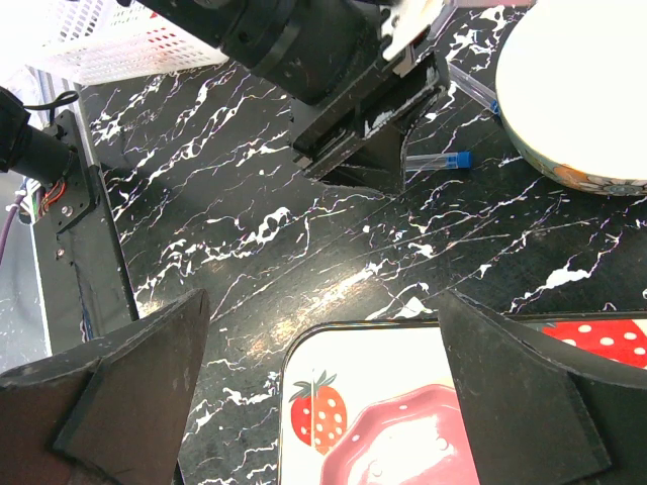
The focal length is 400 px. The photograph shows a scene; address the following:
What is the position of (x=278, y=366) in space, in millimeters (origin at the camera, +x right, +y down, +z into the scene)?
(-43, 104, 345)

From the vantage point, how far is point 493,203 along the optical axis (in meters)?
0.312

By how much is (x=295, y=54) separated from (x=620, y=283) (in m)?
0.254

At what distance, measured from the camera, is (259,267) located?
38.2cm

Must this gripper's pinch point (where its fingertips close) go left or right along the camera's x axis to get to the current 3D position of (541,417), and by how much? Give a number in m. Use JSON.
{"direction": "right", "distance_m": 0.045}

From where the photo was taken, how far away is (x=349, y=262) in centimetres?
34.7

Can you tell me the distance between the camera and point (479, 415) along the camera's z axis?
0.111m

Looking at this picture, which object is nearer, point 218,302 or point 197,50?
point 218,302

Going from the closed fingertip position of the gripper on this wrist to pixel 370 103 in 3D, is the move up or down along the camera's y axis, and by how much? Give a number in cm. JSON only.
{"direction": "up", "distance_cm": 9.6}

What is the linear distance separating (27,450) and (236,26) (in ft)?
0.566

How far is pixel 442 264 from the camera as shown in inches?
12.38

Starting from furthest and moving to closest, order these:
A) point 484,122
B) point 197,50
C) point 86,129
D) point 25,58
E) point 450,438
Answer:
point 86,129 → point 25,58 → point 197,50 → point 484,122 → point 450,438

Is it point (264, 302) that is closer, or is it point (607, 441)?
point (607, 441)

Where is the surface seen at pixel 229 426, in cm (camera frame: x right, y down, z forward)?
(-8.6, 15.9, 34.7)

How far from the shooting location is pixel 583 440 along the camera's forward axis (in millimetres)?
66

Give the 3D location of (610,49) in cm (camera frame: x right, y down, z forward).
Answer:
(17.5, -12.3, 24.3)

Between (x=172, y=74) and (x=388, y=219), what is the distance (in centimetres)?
37.9

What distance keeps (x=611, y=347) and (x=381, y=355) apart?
0.151 meters

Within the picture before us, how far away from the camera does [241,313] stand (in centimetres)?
37.6

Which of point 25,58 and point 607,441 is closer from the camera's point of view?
point 607,441

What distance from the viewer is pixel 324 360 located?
32.2cm

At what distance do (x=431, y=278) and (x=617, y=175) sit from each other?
14.1 cm

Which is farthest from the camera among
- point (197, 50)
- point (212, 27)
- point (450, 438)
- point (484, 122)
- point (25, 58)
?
point (25, 58)

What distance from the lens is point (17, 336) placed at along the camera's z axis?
0.491 meters

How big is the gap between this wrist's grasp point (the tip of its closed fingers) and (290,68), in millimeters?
116

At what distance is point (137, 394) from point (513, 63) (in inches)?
11.10

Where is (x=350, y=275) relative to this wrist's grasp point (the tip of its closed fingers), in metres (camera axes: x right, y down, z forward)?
(0.021, 0.005, 0.193)
